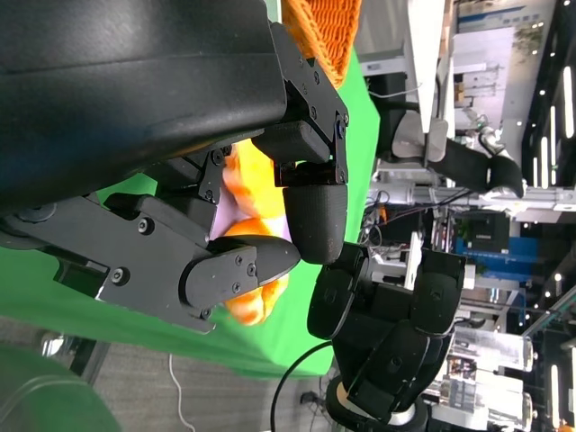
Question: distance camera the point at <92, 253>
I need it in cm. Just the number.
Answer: 8

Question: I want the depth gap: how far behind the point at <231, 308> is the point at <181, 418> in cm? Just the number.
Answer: 116

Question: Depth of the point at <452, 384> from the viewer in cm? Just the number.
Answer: 137

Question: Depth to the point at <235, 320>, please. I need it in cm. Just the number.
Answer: 42

